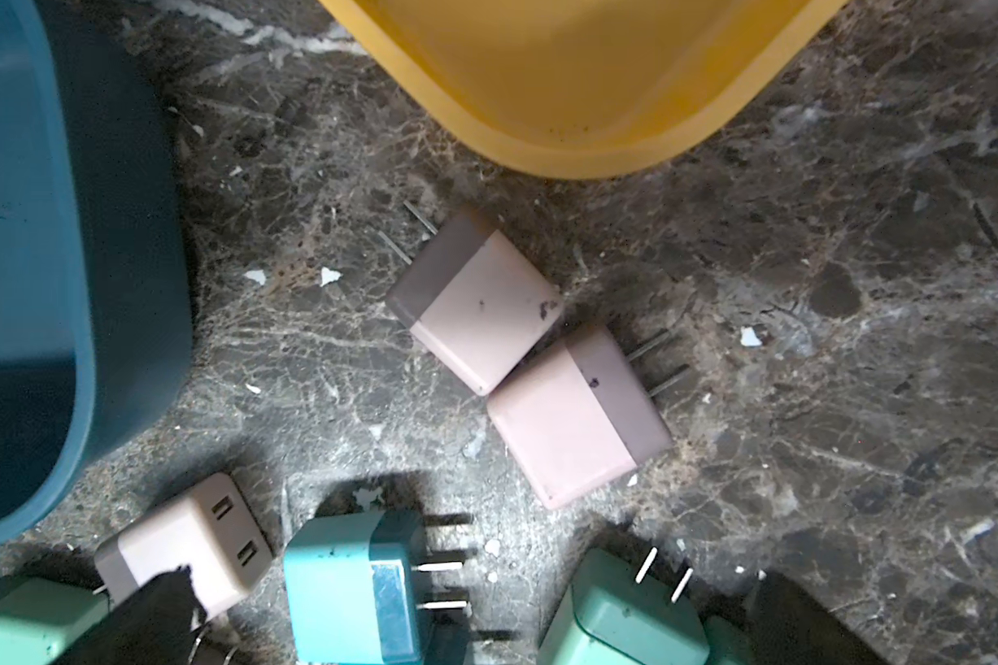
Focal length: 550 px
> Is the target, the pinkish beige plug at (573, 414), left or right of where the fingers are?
Right.
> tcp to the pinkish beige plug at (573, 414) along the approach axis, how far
Approximately 0.072 m.
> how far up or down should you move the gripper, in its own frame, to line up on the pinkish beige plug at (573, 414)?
Down 0.022 m.
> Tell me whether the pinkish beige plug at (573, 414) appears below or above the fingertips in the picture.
Above.
